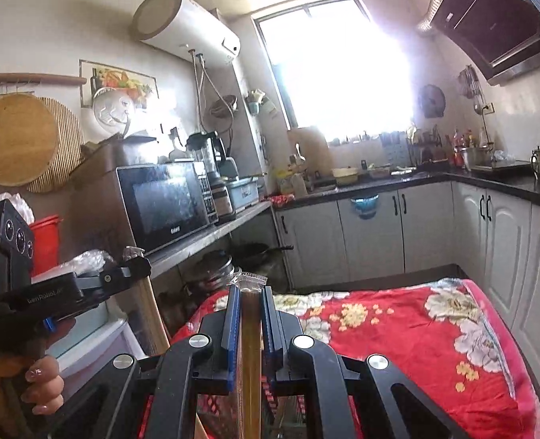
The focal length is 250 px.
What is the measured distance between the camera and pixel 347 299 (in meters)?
0.569

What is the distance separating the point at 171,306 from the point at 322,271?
1087mm

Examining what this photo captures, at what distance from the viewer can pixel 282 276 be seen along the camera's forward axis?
5.266 ft

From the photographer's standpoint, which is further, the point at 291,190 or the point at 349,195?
the point at 291,190

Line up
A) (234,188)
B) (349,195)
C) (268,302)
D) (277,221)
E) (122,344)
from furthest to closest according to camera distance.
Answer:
1. (277,221)
2. (349,195)
3. (234,188)
4. (122,344)
5. (268,302)

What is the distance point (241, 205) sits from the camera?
136.7 centimetres

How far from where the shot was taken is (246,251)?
1514 mm

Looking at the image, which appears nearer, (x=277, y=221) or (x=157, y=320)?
(x=157, y=320)

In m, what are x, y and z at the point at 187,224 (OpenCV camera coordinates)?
(-0.285, 0.017, 0.813)

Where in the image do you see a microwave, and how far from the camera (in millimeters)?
(165, 203), 719 millimeters

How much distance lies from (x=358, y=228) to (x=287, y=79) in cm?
152.5

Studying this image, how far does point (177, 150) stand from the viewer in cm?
127.8

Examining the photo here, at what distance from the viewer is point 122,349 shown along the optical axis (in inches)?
18.57

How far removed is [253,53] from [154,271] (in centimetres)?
220.3

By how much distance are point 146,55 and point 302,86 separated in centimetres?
138.7

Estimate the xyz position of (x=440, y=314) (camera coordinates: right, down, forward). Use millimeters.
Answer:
(365, 190, 394)

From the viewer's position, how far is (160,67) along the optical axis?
1.289 meters

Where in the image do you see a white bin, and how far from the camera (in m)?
[93,351], 0.370 m

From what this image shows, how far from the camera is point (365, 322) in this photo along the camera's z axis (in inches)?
18.17
